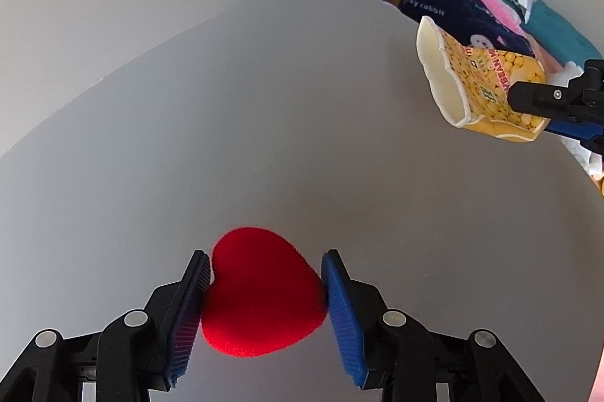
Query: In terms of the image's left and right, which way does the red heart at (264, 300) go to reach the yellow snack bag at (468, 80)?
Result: right
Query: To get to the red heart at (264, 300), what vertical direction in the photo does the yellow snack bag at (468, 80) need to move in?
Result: down
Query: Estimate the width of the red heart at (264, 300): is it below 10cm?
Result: yes
